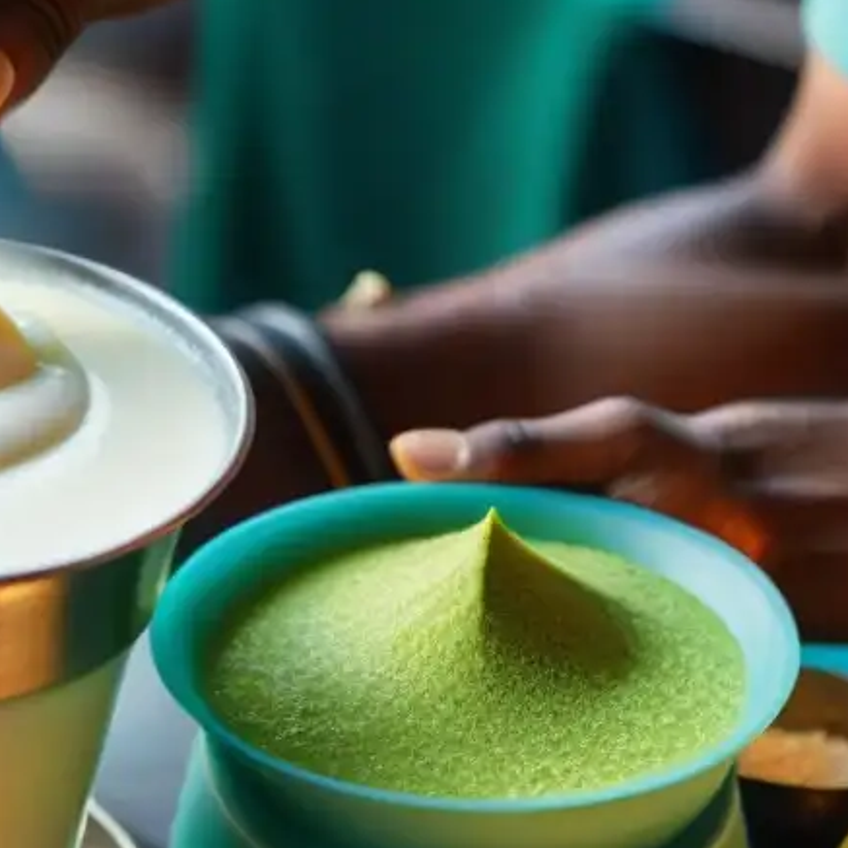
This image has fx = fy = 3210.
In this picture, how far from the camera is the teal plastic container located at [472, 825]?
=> Roughly 60.0 centimeters.
